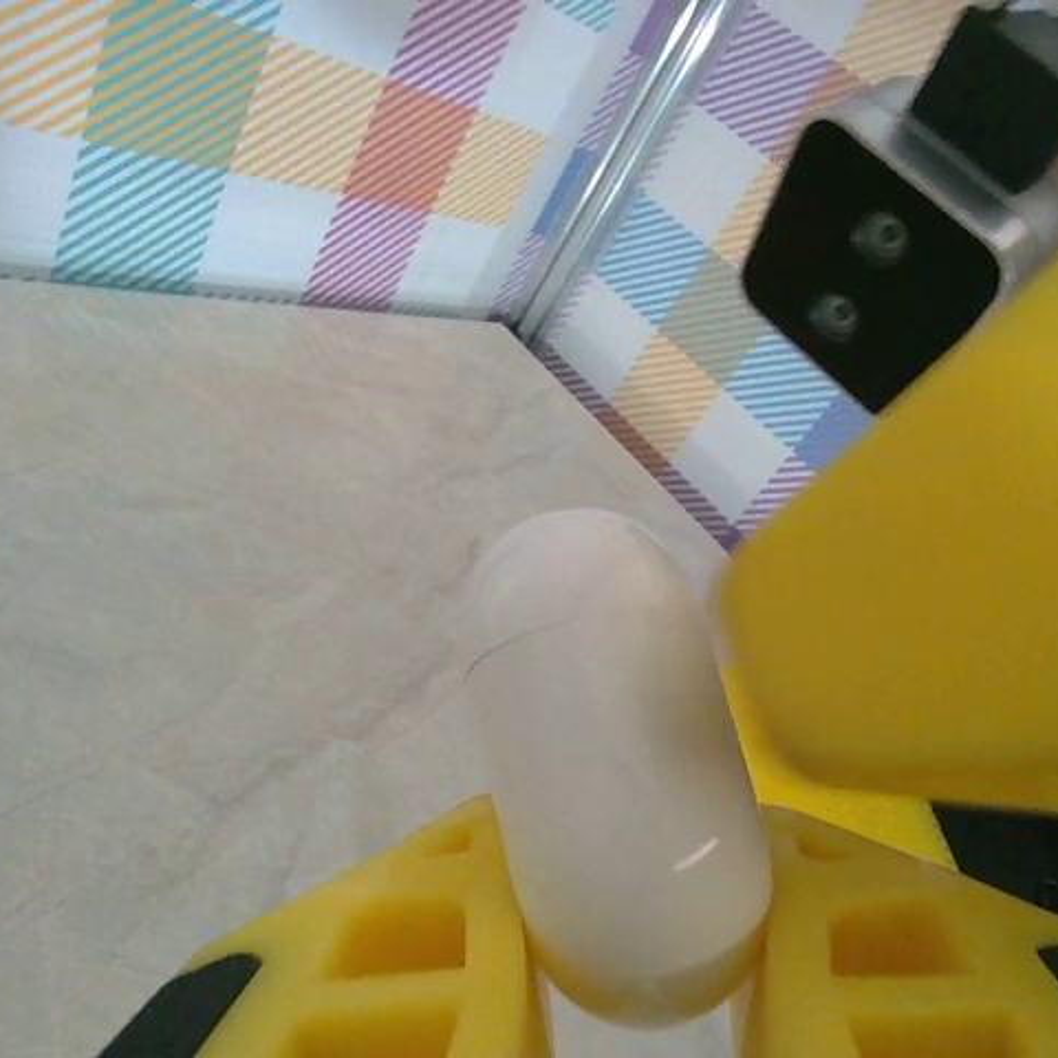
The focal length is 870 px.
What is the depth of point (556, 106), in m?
0.71
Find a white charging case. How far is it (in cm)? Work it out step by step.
Location: (607, 750)
Edge pixels: (494, 800), (734, 733)
Span in the image = sqrt((734 - 494)^2 + (800 - 733)^2) = 249 px
Actual span ≈ 1.9 cm
Distance = focal length * actual span / span in the image = 870 * 1.9 / 249 = 6.6 cm
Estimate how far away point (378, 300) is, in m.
0.72
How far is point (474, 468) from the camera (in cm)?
59.5
